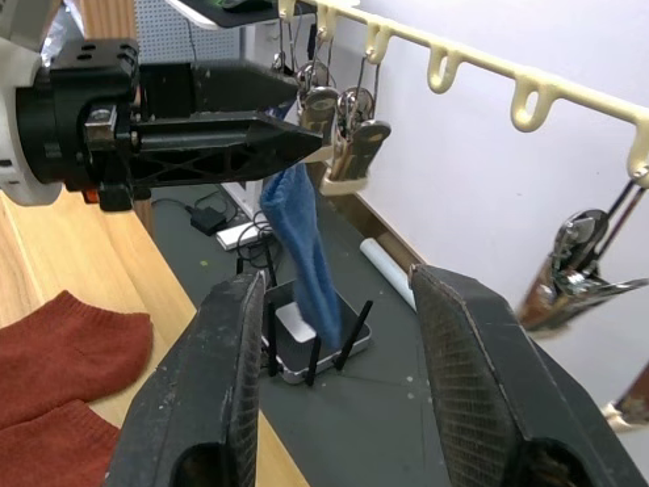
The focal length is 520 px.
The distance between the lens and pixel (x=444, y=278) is 95 mm.
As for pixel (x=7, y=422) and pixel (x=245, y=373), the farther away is pixel (x=7, y=422).
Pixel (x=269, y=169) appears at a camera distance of 209 mm.
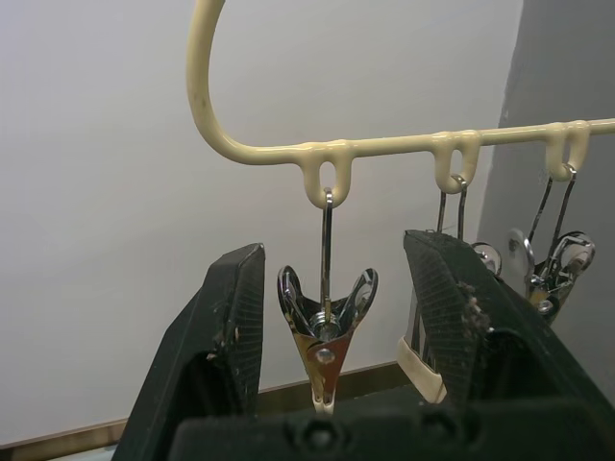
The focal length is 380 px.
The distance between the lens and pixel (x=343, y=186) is 149 mm.
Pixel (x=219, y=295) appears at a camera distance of 74 mm.
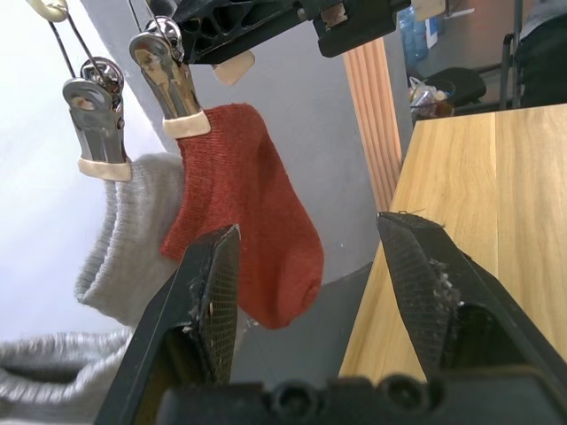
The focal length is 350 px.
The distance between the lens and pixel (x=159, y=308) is 68 mm.
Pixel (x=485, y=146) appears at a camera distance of 392 mm.
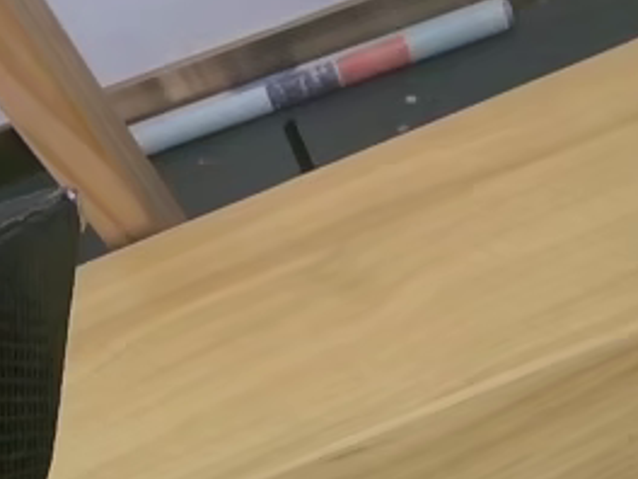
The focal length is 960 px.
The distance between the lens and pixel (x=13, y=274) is 88 mm.
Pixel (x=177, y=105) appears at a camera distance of 1288 mm.
